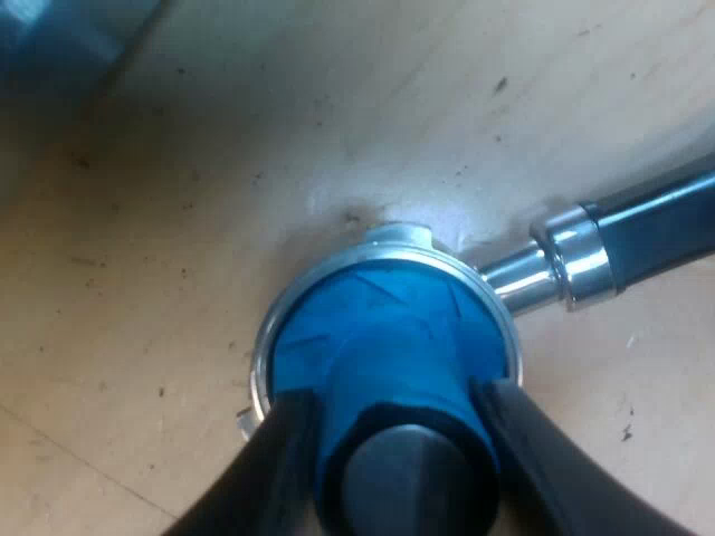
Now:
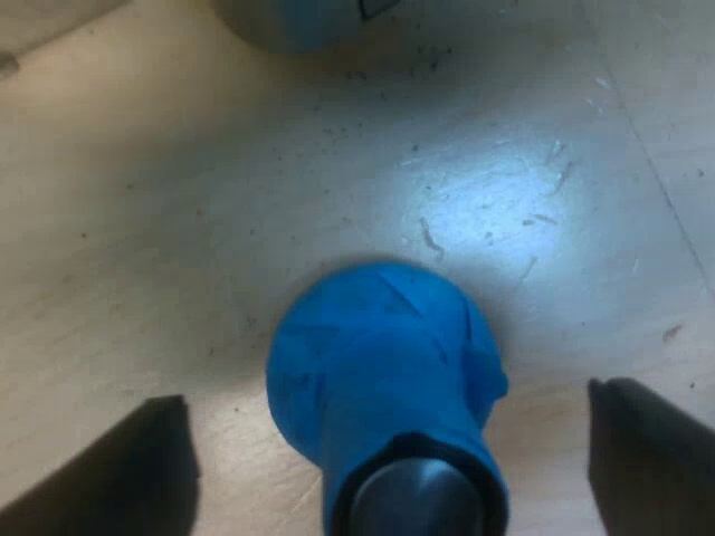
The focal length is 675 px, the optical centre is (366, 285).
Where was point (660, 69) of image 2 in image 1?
[62, 426]
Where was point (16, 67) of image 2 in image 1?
out of view
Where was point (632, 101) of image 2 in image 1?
[54, 456]
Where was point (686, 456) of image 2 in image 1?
on the gripper
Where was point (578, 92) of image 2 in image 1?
[9, 470]
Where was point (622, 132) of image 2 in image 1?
[60, 480]
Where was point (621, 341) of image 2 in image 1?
out of view
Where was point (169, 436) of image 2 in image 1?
on the gripper
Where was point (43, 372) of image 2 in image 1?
out of view
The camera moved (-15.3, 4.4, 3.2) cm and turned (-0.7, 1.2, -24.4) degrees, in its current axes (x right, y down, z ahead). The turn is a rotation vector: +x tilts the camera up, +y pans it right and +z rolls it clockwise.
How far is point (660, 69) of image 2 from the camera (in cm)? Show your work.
Same point in image 1: (62, 426)
Lens distortion: small
Corrected for the turn = (62, 426) rotated by (0.7, -1.2, 24.4) degrees = (16, 277)
Disparity in x = 16 − 660 = -644 px
Pixels from centre = 16 − 366 = -350 px
Depth = (focal length × move right − pixels from centre × move ahead) / disparity = (675 × (-15.3) − (-350) × 3.2) / (-644) = (-10327.5 − (-1120)) / (-644) = -9207.5 / (-644) = 14.3 cm
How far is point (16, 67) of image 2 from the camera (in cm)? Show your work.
Same point in image 1: out of view, so can't triangulate
Depth by eye ≈ 13.8 cm
